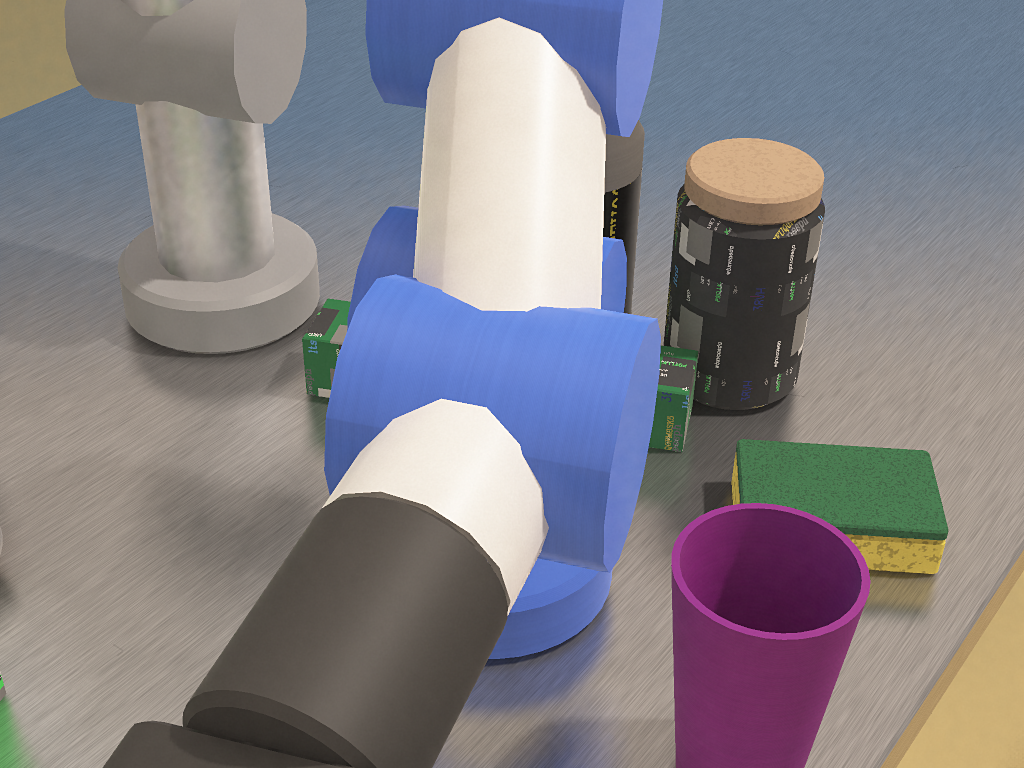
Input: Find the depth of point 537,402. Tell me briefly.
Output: Approximately 0.439 m.
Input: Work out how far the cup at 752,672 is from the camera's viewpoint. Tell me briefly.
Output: Approximately 0.495 m.
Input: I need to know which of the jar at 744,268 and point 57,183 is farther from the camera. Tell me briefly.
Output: Looks like point 57,183.
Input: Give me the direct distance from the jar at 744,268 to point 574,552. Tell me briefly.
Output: Best guess: 0.293 m.
